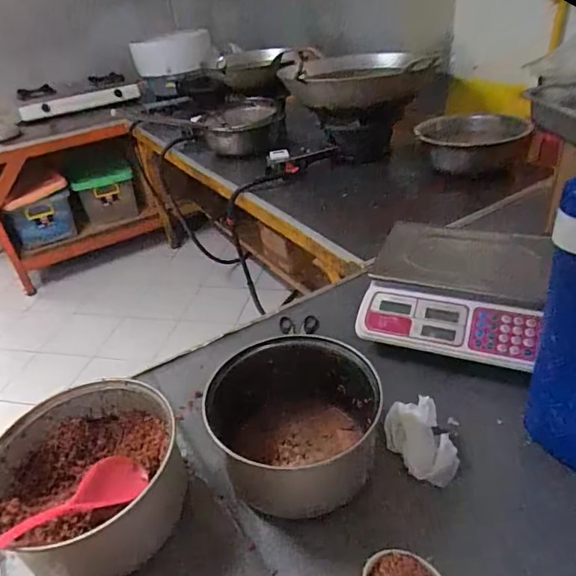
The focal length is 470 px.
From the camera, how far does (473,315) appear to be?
76.2 cm

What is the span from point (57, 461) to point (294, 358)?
0.359 meters

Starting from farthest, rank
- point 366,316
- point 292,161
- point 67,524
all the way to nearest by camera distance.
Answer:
point 292,161 > point 366,316 > point 67,524

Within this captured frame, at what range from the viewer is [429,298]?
2.620ft

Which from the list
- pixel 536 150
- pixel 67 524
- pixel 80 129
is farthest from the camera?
pixel 80 129

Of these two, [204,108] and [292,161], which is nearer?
[292,161]

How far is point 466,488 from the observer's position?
0.612 meters

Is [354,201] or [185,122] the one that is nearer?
[354,201]

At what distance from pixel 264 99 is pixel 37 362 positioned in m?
1.510

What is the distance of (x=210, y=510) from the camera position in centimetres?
62.8

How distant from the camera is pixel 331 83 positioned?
4.658 feet

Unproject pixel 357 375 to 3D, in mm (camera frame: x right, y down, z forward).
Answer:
(106, 132, 707)

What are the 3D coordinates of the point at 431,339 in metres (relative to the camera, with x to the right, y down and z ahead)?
(0.238, 0.085, 0.776)

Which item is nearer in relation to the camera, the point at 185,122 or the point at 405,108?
the point at 405,108

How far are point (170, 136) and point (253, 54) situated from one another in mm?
558

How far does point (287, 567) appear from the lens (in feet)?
1.813

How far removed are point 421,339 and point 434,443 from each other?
0.191 m

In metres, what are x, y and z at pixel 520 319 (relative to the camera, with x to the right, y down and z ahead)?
(0.368, 0.050, 0.742)

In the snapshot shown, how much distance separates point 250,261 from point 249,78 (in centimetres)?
91.0

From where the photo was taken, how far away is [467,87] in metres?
1.391

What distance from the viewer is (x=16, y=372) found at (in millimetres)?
2058

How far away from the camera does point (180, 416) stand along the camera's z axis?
75.8 cm

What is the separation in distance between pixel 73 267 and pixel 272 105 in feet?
5.252
